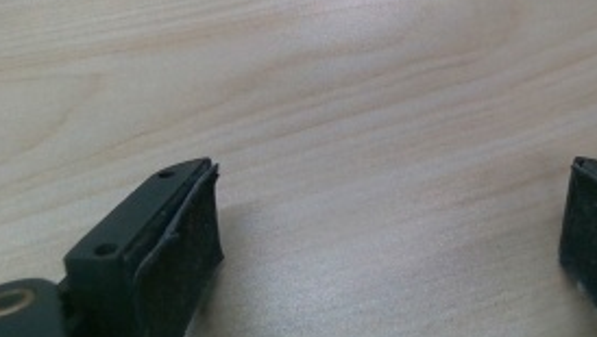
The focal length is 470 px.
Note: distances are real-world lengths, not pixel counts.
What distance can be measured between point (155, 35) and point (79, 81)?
24 mm

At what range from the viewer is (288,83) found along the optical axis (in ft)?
0.420

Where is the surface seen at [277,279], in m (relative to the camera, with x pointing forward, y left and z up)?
(0.104, 0.004, -0.024)

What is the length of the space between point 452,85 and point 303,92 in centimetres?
4.0

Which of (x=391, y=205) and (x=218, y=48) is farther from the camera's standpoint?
(x=218, y=48)

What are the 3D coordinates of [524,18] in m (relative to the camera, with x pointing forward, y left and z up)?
(0.132, -0.067, 0.044)

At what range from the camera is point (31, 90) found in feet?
0.439

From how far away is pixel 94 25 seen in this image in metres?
0.144

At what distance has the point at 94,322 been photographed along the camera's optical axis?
6.6 cm

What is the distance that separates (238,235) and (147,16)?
0.249ft

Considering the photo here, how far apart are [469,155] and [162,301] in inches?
3.08

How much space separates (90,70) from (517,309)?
0.124 m

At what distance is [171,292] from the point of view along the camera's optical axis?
0.074 meters

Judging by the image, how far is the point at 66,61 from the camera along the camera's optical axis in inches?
5.41

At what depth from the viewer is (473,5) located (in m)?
0.136

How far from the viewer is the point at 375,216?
0.357 ft

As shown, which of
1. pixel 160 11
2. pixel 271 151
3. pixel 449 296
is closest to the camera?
pixel 449 296

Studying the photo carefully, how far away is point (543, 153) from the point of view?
11.2 centimetres

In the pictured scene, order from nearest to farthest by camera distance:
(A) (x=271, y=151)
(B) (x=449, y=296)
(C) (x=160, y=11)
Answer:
(B) (x=449, y=296) < (A) (x=271, y=151) < (C) (x=160, y=11)

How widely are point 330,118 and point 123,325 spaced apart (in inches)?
2.87

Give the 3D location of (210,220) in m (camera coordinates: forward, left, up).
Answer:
(0.089, 0.016, -0.010)

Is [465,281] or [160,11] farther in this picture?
[160,11]

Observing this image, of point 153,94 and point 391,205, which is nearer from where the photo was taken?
point 391,205
